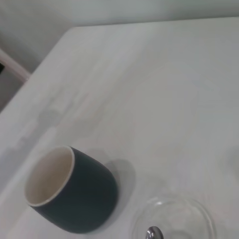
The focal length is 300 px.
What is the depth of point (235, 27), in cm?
41.2
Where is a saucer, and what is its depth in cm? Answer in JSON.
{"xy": [182, 209], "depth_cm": 30.6}
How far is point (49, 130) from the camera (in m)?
0.567
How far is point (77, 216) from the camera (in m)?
0.333
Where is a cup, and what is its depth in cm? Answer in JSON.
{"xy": [70, 189], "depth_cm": 31.5}
